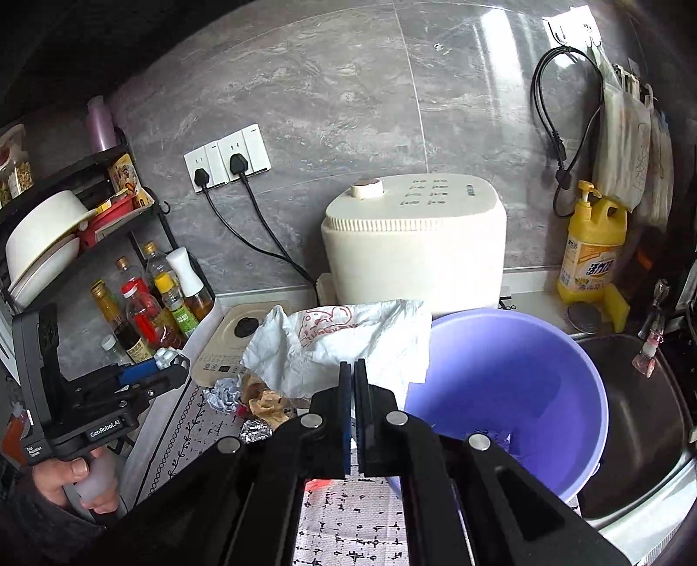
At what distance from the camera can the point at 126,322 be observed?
0.417 meters

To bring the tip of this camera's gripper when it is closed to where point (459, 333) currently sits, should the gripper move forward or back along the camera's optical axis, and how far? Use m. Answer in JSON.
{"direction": "forward", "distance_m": 0.109}

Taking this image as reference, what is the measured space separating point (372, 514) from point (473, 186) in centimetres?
39.5

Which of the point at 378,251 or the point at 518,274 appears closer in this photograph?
the point at 378,251

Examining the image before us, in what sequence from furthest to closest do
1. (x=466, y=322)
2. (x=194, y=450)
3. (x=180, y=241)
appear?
1. (x=180, y=241)
2. (x=194, y=450)
3. (x=466, y=322)

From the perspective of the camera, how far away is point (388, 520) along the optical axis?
222 millimetres

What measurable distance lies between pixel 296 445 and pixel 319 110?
1.440 feet

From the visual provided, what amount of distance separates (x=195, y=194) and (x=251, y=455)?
54.5 centimetres

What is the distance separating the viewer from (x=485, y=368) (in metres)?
0.255

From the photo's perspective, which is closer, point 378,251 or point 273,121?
point 378,251

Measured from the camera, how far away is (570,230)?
0.344 metres

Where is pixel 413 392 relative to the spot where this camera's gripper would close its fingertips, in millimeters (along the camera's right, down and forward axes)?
(62, 56, 116)

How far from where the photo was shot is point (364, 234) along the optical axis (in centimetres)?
23.1

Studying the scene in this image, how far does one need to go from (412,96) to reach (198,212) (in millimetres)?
460

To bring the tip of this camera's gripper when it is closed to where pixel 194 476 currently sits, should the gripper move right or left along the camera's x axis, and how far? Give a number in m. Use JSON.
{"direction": "left", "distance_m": 0.040}

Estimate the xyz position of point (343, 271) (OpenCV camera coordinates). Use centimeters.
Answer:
(-0.5, -2.8, 27.6)

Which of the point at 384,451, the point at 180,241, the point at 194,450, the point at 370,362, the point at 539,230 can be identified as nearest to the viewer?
the point at 384,451

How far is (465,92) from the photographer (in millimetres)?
290

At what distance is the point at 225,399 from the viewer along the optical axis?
351 millimetres

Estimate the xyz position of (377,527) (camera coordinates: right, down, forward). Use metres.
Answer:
(0.033, 0.257, 0.218)

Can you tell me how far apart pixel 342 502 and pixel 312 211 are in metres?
0.451

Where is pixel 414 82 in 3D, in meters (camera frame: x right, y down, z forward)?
(0.100, -0.326, 0.297)

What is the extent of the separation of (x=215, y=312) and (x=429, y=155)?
55.3cm

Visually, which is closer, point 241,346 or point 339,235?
point 339,235

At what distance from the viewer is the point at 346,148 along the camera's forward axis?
0.381m

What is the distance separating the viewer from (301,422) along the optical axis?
0.075 meters

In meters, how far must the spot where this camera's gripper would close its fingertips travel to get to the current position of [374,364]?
0.013
